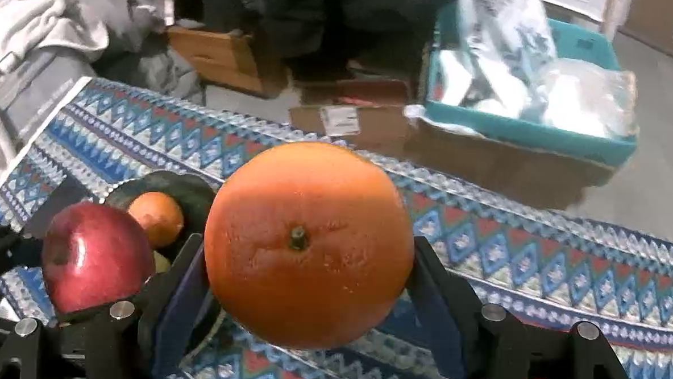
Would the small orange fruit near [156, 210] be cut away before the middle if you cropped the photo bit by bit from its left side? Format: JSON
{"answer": "yes"}
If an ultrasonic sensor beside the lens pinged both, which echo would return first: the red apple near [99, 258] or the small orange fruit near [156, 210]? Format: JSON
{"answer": "the red apple"}
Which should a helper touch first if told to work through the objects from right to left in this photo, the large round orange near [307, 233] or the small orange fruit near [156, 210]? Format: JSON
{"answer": "the large round orange"}
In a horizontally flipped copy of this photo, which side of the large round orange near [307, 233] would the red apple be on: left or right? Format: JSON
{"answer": "right"}
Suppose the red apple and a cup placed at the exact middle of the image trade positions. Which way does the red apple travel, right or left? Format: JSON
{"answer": "right"}
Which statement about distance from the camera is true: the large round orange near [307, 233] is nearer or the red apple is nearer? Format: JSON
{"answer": "the large round orange is nearer"}
